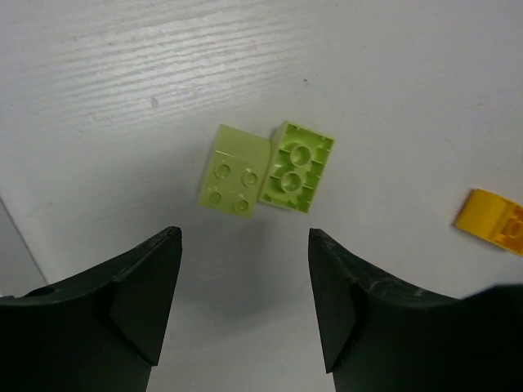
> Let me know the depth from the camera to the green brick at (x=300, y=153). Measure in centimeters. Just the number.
18.5
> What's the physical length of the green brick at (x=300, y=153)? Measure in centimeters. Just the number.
4.7
